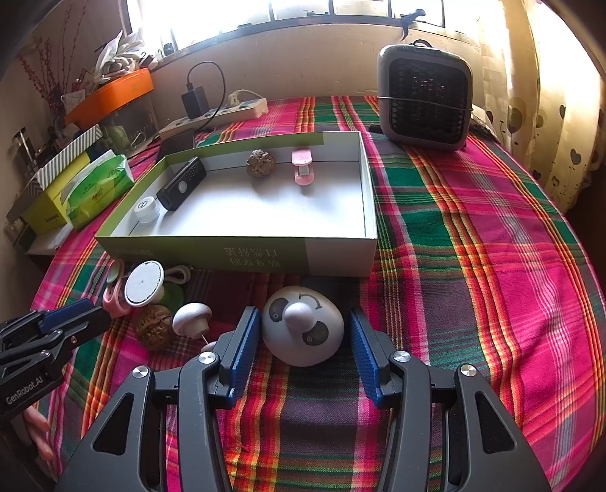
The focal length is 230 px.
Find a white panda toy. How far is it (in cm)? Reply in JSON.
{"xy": [302, 325], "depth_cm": 10.4}
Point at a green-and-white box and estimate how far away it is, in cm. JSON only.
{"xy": [241, 223], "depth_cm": 18.8}
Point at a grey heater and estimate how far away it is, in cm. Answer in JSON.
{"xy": [426, 86], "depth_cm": 18.0}
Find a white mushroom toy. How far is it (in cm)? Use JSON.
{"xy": [190, 321], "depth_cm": 11.4}
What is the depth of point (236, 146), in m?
0.23
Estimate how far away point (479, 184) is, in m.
0.19
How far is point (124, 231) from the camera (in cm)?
19.3
